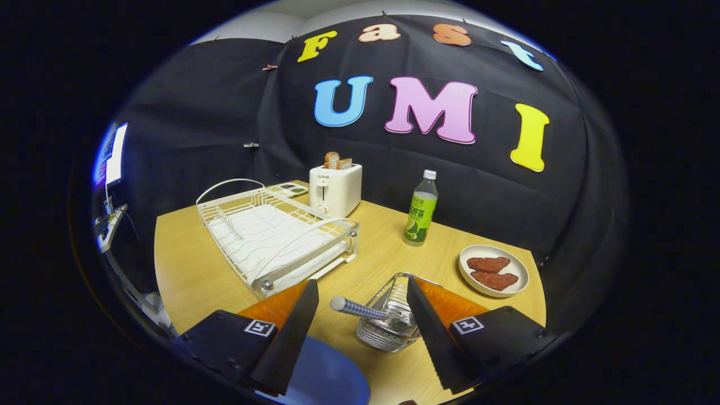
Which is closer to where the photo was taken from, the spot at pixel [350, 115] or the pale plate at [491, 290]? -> The pale plate at [491, 290].
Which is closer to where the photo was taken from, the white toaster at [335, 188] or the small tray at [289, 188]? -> The white toaster.
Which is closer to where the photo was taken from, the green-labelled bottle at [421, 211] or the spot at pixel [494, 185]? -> The green-labelled bottle at [421, 211].
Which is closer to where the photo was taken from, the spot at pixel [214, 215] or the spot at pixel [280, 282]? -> The spot at pixel [280, 282].
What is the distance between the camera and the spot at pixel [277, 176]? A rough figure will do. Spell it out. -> Forty inches.
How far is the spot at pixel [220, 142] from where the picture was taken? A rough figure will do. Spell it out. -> Twenty-nine inches.
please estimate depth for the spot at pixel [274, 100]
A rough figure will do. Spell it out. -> Thirty-two inches.
